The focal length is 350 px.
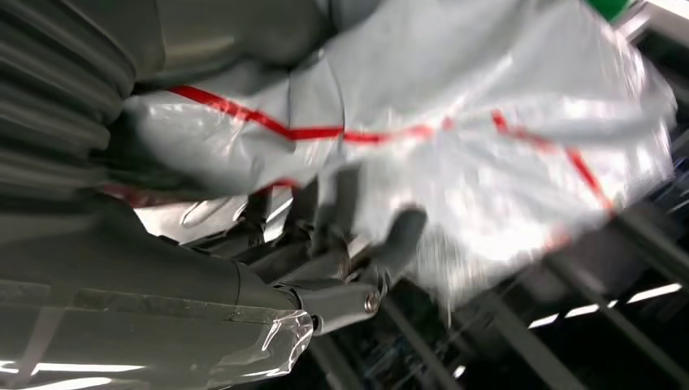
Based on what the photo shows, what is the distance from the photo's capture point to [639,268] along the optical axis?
2462 millimetres

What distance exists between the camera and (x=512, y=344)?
90.87 inches

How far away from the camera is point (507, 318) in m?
2.397

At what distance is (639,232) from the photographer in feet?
8.158
